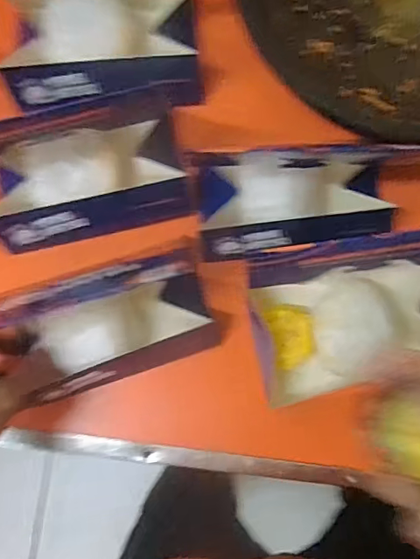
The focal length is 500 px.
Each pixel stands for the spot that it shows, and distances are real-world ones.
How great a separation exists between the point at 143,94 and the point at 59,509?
1.10m

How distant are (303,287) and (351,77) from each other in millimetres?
198

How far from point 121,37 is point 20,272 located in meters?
0.26

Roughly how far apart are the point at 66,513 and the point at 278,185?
111.7cm

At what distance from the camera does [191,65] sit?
0.48 meters

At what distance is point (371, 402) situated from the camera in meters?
0.25

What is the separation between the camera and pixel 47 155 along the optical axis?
0.45m

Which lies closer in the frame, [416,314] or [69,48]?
[416,314]

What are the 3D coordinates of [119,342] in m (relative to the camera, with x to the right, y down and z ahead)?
(-0.076, 0.056, 0.436)

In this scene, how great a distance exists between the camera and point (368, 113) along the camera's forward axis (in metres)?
0.45

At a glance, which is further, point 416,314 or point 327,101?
point 327,101

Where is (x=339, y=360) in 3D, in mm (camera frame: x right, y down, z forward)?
(112, 70, 418)

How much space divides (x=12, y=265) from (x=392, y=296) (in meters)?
0.39

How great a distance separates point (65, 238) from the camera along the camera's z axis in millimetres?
467

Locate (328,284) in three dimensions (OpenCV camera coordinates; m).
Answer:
(0.102, 0.005, 0.422)

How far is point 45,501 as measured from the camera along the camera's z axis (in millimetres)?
1235

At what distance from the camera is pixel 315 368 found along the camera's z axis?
425 millimetres

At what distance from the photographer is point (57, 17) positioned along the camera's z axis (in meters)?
0.45

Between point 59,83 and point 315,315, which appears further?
point 59,83

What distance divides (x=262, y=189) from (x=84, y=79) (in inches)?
7.45

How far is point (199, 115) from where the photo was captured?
0.49 meters
